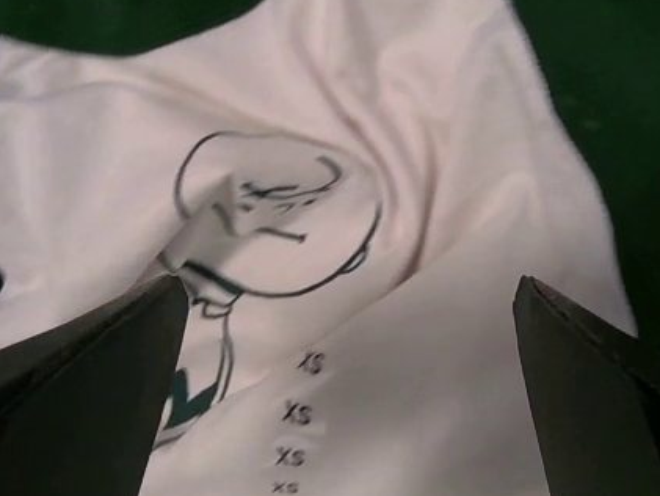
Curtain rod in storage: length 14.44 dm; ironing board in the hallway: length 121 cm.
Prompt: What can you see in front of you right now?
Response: I see a rumpled white shirt with a line-drawn cartoon figure and a column of XS marks, lying on a dark green surface between two dark gripper fingers.

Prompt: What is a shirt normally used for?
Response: Wearing on the upper body.

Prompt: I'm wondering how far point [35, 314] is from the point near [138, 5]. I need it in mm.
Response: approx 123 millimetres

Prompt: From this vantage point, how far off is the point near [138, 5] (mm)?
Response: I'd say 227 millimetres.

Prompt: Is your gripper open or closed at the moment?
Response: My gripper is open.

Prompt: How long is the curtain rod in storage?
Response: The curtain rod in storage is 14.44 dm long.

